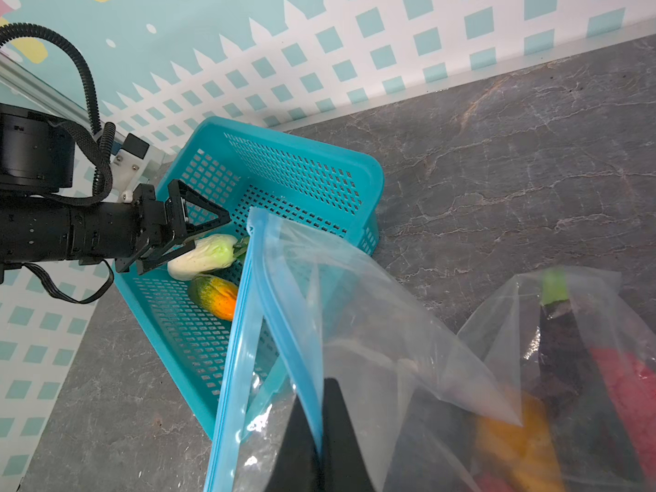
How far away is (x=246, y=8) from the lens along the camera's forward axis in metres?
0.391

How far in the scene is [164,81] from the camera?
1.765 ft

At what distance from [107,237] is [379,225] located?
0.952 feet

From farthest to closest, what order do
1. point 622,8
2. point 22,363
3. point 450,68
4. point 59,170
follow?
point 22,363
point 450,68
point 622,8
point 59,170

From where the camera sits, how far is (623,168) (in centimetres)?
27.6

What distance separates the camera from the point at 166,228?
32.1 centimetres

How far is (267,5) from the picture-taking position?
38.3 centimetres

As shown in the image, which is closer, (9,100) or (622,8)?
(622,8)

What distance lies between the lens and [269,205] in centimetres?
48.0

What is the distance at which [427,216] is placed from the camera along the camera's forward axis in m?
0.348

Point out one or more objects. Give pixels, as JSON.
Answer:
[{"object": "clear bag", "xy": [364, 315]}]

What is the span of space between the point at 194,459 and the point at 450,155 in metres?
0.460

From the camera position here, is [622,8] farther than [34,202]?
Yes

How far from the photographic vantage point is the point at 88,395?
1.761 feet

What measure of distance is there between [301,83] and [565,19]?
345 millimetres

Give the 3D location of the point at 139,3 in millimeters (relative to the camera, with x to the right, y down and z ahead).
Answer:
(-269, -323, 413)

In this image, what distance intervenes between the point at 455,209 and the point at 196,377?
12.09 inches

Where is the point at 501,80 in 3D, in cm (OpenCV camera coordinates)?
(20.6, -18.5, 36.2)
